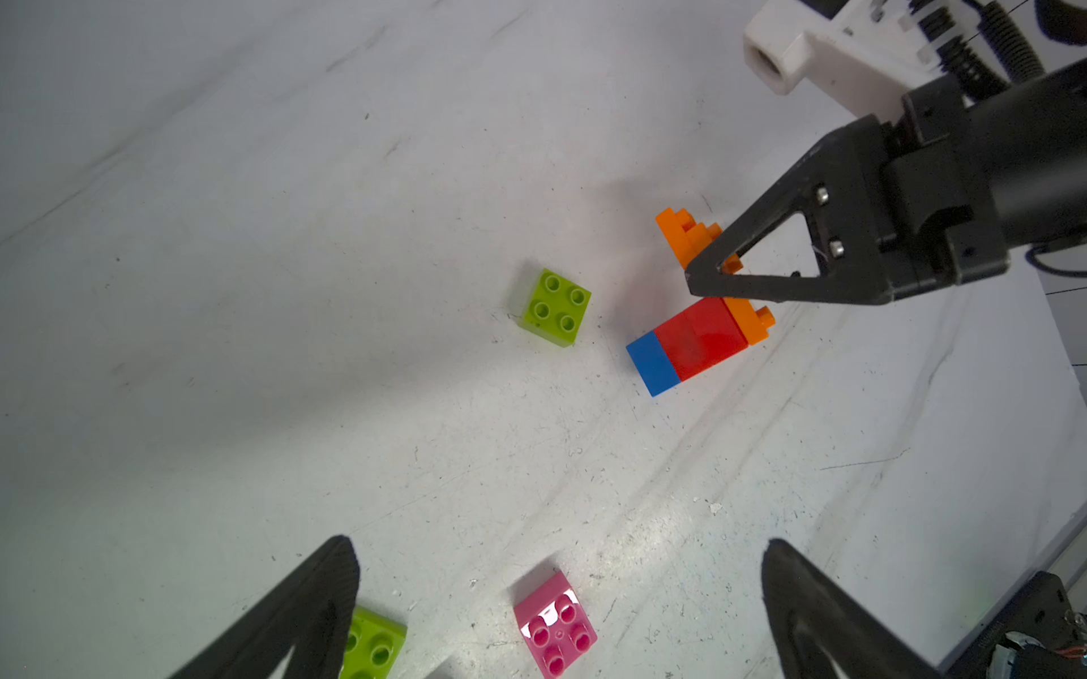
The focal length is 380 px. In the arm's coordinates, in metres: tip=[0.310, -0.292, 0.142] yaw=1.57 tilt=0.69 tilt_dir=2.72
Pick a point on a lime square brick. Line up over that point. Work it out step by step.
Lime square brick: pixel (555, 307)
Going straight down, the gripper lands at: (492, 473)
Gap right in the picture ≈ 0.030 m
Gap up in the picture ≈ 0.085 m
Picture right, in the arm's axes = (cos(yaw), sin(yaw)) = (cos(1.57), sin(1.57)) = (0.001, 1.000)
Picture up, in the arm's axes = (-sin(yaw), cos(yaw)) = (-1.000, 0.001)
Move = gap right × picture right + gap up × picture up = 0.030 × (0.001, 1.000) + 0.085 × (-1.000, 0.001) = (-0.085, 0.030) m
New position = tip + move = (0.310, -0.292) + (-0.085, 0.030) = (0.225, -0.262) m
Distance to move = √((-0.085)² + 0.030²) = 0.090 m
Lined up before the move (within 0.02 m)? 0.090 ≥ 0.02, so no
